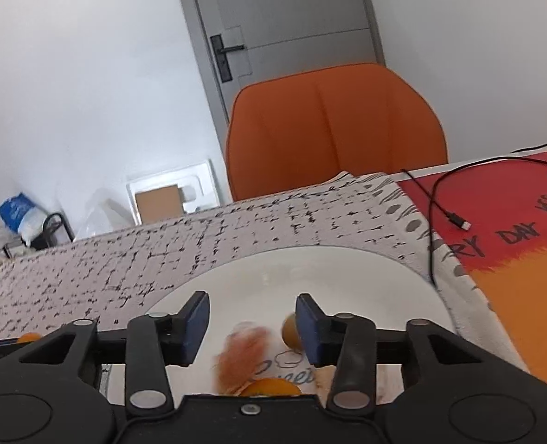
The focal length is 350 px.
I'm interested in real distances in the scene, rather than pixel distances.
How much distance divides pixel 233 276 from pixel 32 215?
1.88 m

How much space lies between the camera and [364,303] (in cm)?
22.8

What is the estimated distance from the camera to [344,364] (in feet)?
0.23

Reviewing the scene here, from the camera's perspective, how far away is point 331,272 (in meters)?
0.26

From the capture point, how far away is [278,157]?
692 millimetres

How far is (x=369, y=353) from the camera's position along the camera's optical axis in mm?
76

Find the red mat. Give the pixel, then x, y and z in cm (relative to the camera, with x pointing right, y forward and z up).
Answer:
[519,230], at (25.2, 28.9, -1.0)

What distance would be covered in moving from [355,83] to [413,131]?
0.560ft

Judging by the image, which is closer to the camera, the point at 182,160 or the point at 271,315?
the point at 271,315

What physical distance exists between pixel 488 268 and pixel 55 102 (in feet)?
6.40

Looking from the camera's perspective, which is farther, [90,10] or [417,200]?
[90,10]

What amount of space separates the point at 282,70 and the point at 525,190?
137.9 cm

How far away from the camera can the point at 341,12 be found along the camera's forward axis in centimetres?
141.9

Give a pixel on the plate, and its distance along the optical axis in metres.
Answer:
(357, 278), 0.241 metres

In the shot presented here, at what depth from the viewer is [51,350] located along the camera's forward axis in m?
0.07

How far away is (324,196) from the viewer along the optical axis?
452 millimetres

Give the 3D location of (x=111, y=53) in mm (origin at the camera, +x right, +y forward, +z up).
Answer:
(-791, 1432, 839)

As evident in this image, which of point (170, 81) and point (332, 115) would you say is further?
point (170, 81)

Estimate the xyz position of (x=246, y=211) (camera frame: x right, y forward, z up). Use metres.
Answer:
(-0.037, 0.468, 0.015)
